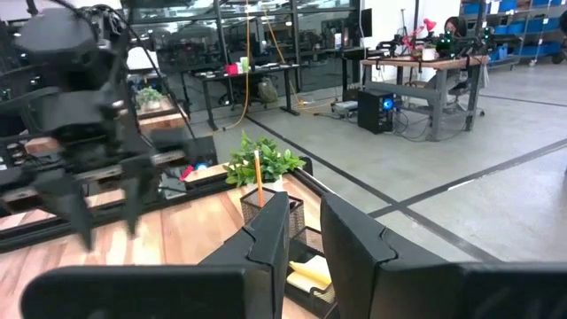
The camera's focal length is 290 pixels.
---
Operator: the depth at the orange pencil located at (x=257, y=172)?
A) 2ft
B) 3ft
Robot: A
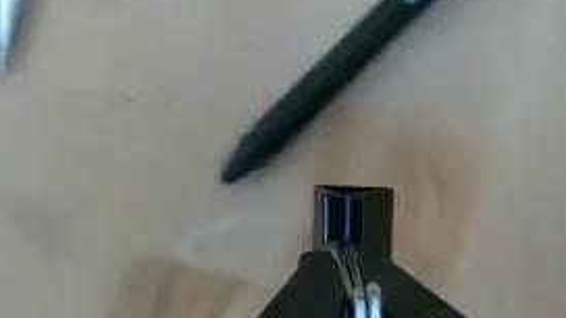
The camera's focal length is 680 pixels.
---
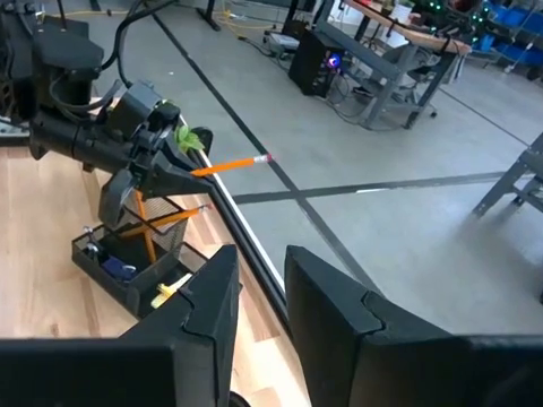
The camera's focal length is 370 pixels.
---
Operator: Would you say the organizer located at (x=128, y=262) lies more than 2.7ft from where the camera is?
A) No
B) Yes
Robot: A
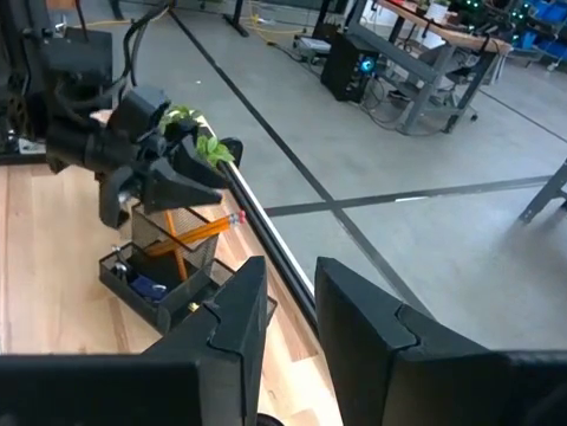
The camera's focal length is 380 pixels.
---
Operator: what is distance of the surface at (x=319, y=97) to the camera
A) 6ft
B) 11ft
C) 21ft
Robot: B
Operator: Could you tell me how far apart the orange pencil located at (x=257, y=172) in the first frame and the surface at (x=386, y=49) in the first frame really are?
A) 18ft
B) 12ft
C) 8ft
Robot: B
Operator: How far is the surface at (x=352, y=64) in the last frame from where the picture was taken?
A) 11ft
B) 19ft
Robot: A
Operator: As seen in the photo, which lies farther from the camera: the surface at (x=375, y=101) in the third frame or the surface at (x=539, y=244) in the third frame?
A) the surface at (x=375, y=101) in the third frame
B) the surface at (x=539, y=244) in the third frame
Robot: A
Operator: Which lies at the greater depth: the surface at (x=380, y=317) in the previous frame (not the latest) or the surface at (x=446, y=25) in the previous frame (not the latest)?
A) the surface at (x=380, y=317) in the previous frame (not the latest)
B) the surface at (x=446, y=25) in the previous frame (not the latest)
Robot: B
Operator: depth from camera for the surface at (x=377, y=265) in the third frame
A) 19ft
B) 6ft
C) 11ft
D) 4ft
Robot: B
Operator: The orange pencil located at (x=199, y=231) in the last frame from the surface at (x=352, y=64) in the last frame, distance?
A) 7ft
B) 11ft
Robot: B
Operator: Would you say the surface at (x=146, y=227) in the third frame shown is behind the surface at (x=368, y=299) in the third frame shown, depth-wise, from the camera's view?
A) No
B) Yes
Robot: B
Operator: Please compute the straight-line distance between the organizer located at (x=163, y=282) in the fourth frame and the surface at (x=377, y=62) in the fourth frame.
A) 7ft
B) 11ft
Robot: B
